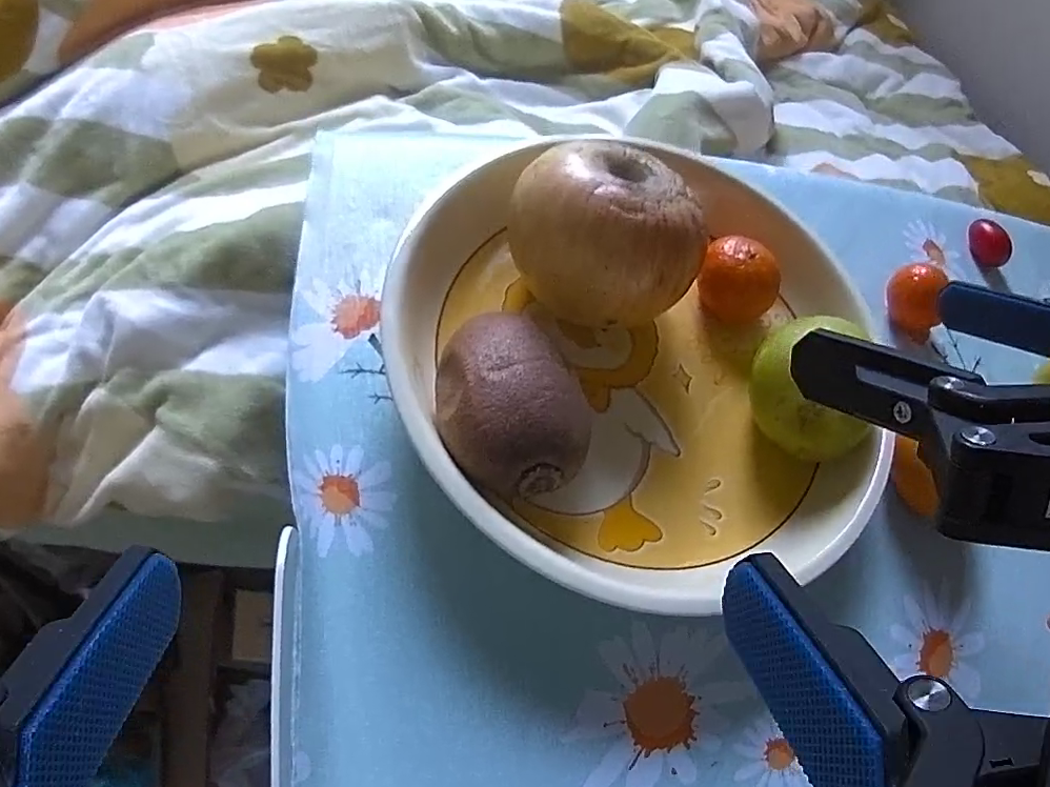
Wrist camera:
Question: Tap the green apple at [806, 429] on its side nearest the kiwi. Does it scoot left or right as the camera sees it?
A) left B) right
Answer: B

Question: If the kiwi tows the green apple behind it, which way is the pair heading in the image, right or left?
A) right B) left
Answer: B

